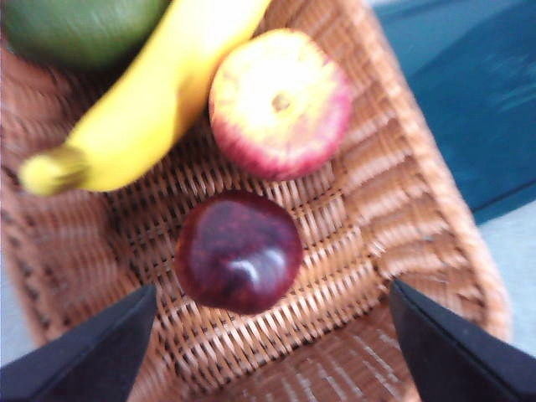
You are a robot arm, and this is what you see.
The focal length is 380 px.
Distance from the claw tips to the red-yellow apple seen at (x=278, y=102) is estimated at 88 mm.
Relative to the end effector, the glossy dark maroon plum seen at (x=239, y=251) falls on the left.
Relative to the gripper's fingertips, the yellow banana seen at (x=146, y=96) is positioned 62 mm left, 54 mm up and 82 mm forward.
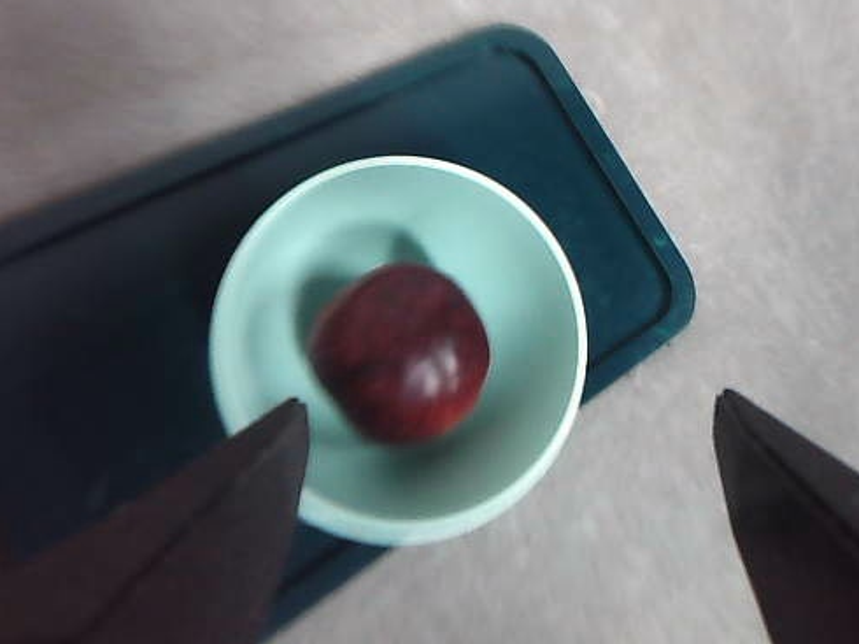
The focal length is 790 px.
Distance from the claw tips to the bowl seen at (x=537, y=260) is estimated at 171 mm.
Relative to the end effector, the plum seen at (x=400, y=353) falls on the left.
